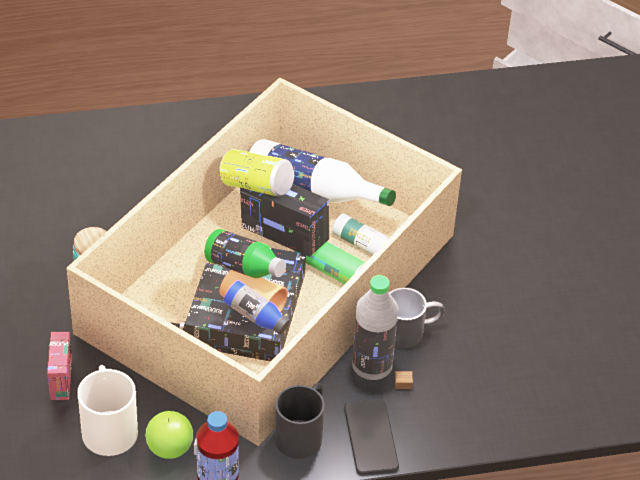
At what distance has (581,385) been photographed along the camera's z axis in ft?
9.883

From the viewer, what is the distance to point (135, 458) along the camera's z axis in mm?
2874

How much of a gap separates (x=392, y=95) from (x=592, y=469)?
99.3 cm

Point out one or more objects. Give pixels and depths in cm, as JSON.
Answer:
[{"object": "bottle", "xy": [242, 255], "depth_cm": 293.3}]

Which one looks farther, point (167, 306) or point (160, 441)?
point (167, 306)

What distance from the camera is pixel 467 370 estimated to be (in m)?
3.026

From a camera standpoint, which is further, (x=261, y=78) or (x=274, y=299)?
(x=261, y=78)

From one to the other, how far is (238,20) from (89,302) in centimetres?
207.6

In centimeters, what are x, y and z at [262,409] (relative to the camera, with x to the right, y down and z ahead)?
(-9.3, 27.4, 284.0)

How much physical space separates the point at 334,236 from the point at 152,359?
0.469 meters

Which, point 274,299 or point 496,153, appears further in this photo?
point 496,153

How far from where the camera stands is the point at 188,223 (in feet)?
10.518

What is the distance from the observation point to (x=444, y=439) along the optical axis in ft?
9.590

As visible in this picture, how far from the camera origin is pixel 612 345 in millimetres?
3076

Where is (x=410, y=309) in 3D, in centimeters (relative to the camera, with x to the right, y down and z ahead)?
(15.8, 12.2, 308.2)

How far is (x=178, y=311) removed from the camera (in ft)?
10.135

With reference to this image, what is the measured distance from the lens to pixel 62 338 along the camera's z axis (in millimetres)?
2948

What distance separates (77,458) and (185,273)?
437 mm
